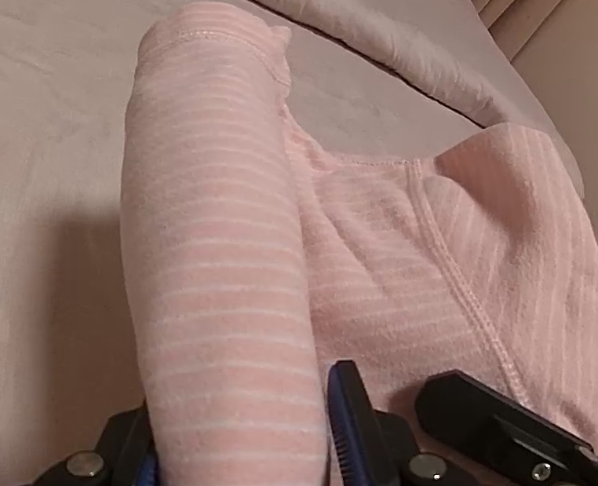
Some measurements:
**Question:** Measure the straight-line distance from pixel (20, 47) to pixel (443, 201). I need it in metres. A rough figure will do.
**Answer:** 0.36

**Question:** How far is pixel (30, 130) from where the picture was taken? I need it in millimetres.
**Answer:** 284

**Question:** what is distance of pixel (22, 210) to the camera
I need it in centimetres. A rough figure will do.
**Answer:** 25

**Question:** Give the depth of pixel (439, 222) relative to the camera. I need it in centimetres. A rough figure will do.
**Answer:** 16

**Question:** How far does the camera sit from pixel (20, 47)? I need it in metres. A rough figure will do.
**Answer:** 0.33

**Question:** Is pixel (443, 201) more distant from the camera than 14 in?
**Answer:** no

